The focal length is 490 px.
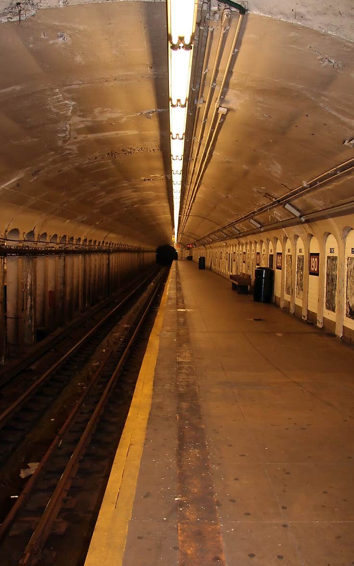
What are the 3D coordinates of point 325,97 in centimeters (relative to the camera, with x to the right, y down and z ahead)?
(177, -221, 605)

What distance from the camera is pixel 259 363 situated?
9456 millimetres

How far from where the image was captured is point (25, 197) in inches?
438

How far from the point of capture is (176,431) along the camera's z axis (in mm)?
5817

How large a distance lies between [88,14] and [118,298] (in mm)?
24751

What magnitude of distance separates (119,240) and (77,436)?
24025 mm

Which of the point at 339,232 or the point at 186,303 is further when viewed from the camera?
the point at 186,303

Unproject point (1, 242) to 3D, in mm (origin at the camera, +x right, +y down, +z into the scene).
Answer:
(-3973, -905, 11164)

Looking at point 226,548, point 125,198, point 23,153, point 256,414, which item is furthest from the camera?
point 125,198

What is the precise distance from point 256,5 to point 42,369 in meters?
9.06

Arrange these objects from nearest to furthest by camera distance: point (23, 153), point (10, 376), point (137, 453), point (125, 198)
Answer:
1. point (137, 453)
2. point (23, 153)
3. point (10, 376)
4. point (125, 198)

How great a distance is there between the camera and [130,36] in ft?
17.3

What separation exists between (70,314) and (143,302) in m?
8.46

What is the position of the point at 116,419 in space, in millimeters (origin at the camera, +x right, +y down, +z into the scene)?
(-1002, 2262, 8094)

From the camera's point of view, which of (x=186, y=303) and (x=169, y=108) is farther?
(x=186, y=303)

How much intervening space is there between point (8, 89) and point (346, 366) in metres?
7.24

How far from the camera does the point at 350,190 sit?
30.7 feet

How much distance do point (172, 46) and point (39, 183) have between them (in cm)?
698

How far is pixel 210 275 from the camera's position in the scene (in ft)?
133

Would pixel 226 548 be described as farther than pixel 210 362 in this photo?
No

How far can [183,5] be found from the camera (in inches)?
146

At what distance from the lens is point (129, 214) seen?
891 inches

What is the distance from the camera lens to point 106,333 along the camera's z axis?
56.1 ft
